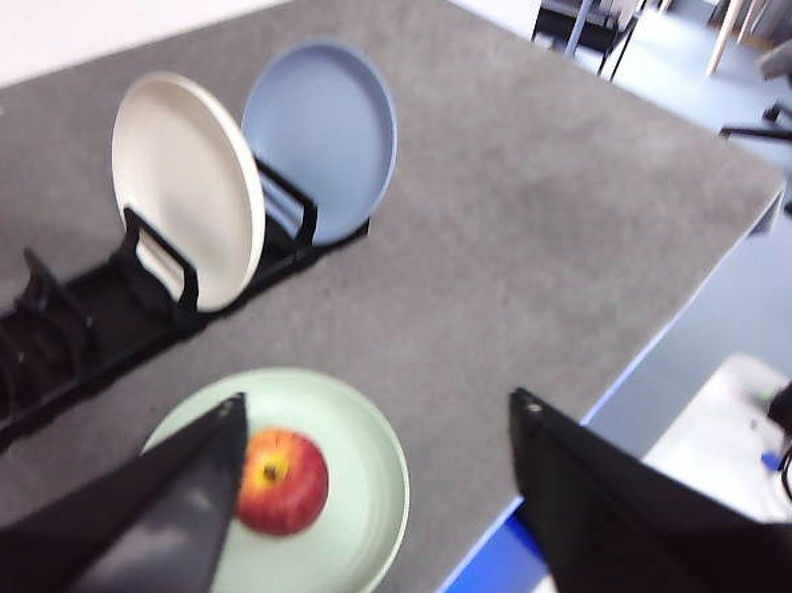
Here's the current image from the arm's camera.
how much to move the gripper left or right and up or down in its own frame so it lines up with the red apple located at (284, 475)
6.4 cm to the left, 19.2 cm down
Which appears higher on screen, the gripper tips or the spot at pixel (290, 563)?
The gripper tips
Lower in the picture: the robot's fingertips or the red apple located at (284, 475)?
The red apple located at (284, 475)
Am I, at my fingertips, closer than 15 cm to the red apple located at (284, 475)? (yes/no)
No
